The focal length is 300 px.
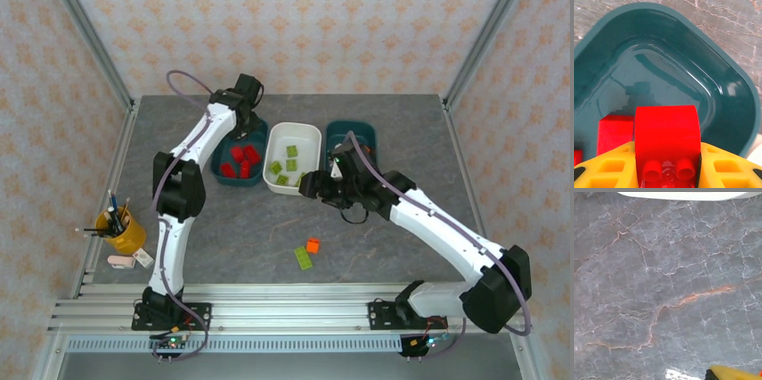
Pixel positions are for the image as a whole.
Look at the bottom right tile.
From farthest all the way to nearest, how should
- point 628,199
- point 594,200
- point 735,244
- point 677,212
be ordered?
point 594,200 → point 628,199 → point 677,212 → point 735,244

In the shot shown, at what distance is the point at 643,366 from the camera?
12.56 inches

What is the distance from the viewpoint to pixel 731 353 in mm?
273

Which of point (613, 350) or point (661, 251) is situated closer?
point (661, 251)

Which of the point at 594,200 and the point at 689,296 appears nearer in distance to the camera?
the point at 689,296

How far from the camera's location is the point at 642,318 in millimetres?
316

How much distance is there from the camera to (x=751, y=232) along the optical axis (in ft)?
0.843

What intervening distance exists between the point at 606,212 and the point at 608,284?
0.274 feet

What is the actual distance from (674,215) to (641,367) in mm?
163

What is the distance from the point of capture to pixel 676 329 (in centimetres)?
29.7

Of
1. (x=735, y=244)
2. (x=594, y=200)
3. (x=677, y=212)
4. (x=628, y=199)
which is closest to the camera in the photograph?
(x=735, y=244)

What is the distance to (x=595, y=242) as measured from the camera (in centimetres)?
34.0

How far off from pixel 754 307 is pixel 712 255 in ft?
0.184

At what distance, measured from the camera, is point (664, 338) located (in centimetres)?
30.5

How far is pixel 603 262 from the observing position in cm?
33.6

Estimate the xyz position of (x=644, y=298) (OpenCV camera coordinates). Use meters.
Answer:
(-0.025, 0.013, 0.312)

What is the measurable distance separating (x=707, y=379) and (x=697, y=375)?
0.664 feet

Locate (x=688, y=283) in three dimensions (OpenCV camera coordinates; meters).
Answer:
(0.018, -0.002, 0.288)

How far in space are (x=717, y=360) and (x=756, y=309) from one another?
0.059 meters

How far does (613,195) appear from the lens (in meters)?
0.322

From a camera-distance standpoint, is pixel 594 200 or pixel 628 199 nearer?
pixel 628 199

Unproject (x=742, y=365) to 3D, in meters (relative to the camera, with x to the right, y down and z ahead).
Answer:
(0.062, 0.067, 0.270)
